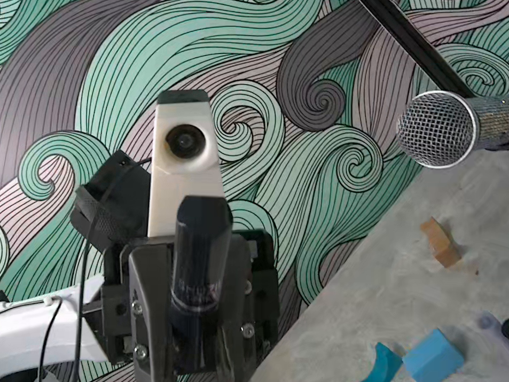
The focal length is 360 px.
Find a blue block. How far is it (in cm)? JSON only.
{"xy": [434, 359], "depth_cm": 39.8}
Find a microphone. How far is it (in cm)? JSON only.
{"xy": [448, 125], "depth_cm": 25.5}
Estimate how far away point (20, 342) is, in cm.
37.4
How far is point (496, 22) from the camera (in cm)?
58.1
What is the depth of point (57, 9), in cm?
68.1
